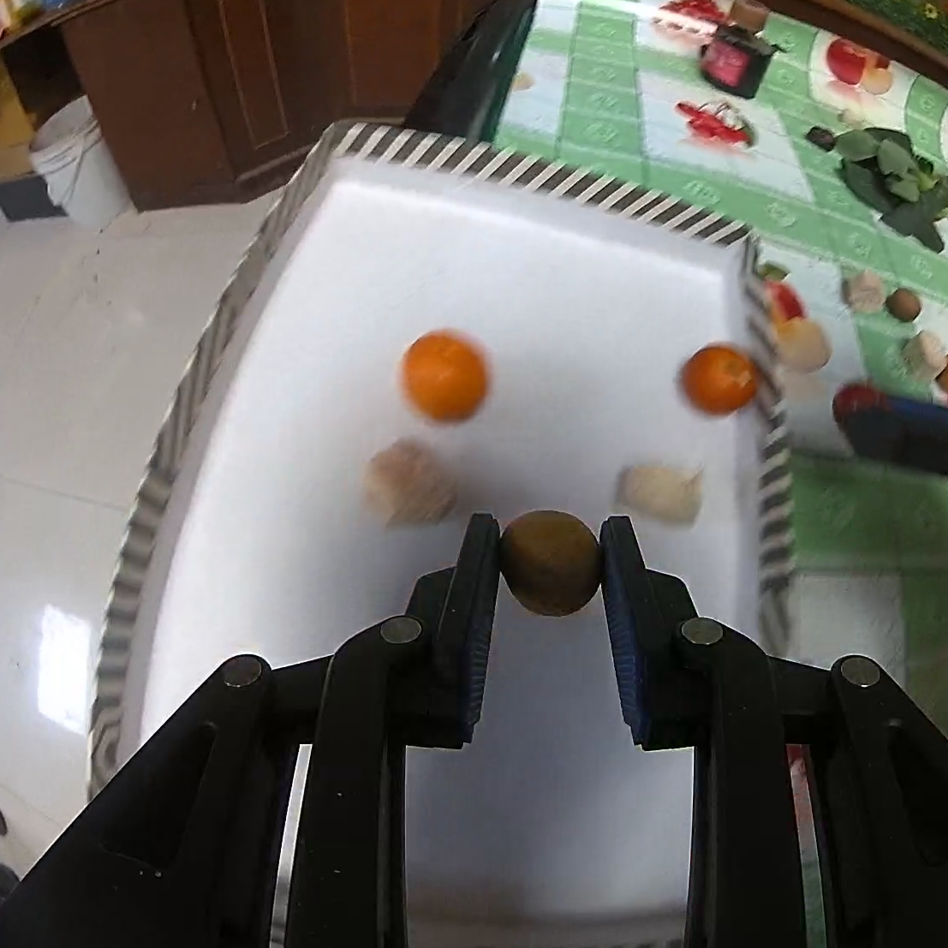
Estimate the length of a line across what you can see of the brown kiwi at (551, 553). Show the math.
Actual size: about 2.4 cm
Endpoints: (551, 510), (551, 616)
Size in the image = 616 - 510 = 106 px
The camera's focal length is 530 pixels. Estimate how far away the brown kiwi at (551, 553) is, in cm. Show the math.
Distance from the camera = focal length * actual size / size in the image = 530 * 2.4 / 106 = 12.0 cm
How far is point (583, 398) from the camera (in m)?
0.224
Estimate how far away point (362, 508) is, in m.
0.183
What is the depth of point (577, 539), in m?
0.113
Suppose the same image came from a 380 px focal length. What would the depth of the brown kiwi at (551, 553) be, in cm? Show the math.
Distance from the camera = focal length * actual size / size in the image = 380 * 2.4 / 106 = 8.6 cm
